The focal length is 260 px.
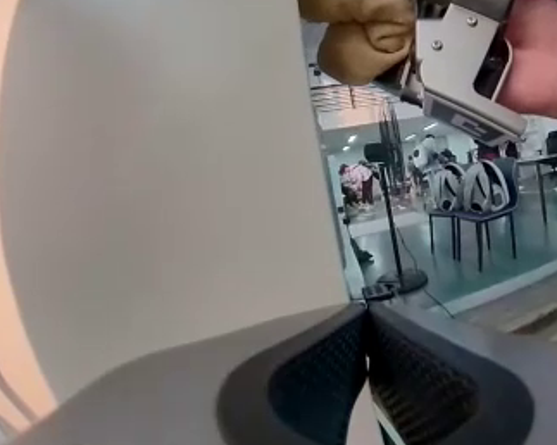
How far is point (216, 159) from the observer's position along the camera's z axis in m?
0.117

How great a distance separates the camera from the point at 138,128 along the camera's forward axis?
0.400 ft

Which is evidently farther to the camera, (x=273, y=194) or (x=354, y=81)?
(x=354, y=81)

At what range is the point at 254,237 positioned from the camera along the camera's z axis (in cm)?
11.9

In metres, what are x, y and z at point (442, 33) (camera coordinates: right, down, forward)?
(0.074, -0.092, 0.088)

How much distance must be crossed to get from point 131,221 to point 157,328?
0.060m

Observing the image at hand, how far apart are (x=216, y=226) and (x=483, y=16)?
0.163 meters

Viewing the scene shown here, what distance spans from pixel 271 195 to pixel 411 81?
0.396ft

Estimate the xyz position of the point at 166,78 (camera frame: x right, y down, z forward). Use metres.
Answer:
(-0.057, -0.066, 0.116)

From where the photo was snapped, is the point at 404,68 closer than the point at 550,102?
No

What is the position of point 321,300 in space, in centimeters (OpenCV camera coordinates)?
(1.8, 3.6, 11.8)

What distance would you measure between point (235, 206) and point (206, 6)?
0.330ft

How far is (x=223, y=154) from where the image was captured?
0.116 metres

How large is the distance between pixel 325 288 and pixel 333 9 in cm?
15.7

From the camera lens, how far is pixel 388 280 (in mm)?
2022

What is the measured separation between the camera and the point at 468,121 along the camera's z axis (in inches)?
3.96

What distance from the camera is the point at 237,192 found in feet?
0.384

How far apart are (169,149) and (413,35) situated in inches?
5.80

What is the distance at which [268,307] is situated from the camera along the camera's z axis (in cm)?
12.8

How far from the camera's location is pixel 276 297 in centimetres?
12.3
